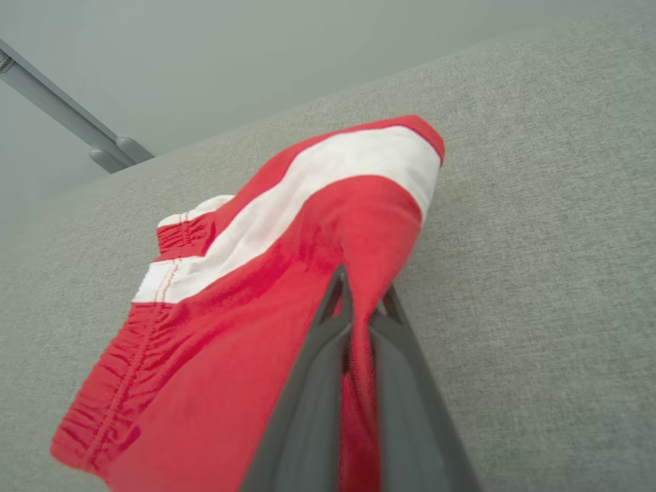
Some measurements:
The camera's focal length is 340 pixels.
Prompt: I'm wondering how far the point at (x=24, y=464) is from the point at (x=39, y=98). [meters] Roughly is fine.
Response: 0.64 m

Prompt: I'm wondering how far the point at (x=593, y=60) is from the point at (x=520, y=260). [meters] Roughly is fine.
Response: 0.14 m

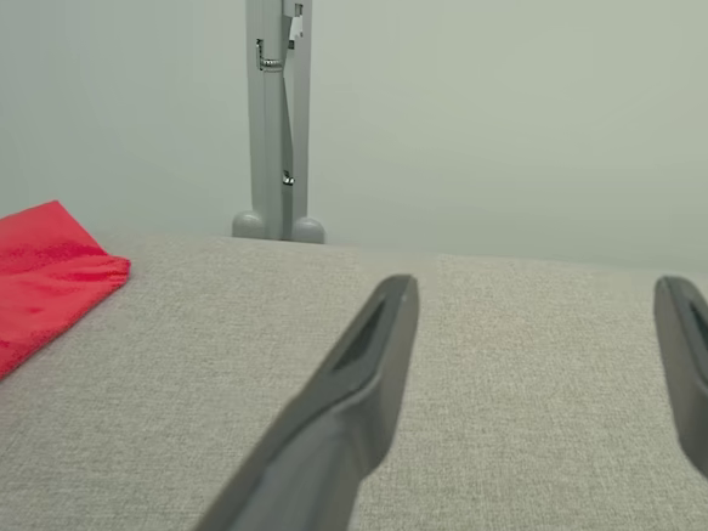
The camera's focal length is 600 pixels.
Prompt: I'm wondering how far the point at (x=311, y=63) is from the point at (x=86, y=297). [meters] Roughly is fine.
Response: 0.41 m

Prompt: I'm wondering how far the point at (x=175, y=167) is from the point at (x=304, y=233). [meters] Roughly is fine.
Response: 0.16 m

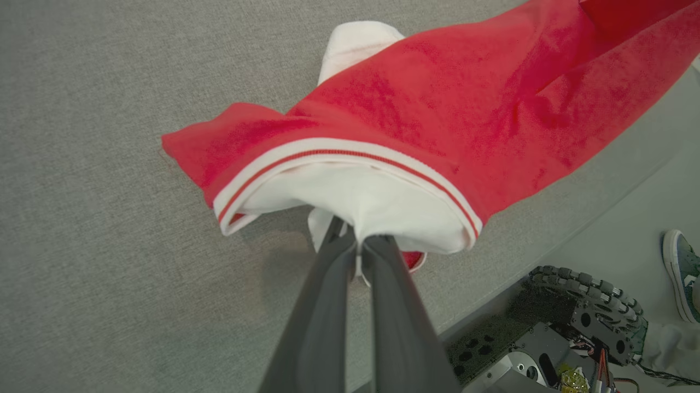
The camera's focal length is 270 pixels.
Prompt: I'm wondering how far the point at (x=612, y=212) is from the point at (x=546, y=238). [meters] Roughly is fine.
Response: 0.14 m

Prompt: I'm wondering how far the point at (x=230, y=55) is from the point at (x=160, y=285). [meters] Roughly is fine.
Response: 0.15 m

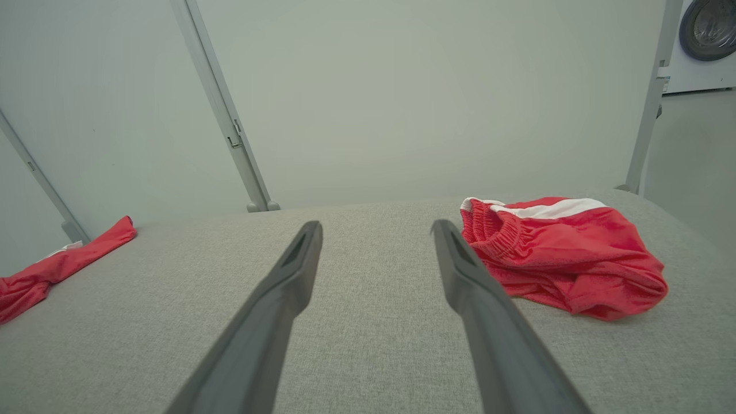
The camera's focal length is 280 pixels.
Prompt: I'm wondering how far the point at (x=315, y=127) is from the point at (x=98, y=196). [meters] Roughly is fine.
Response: 0.93 m

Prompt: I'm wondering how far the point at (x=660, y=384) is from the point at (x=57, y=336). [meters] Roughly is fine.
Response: 0.57 m

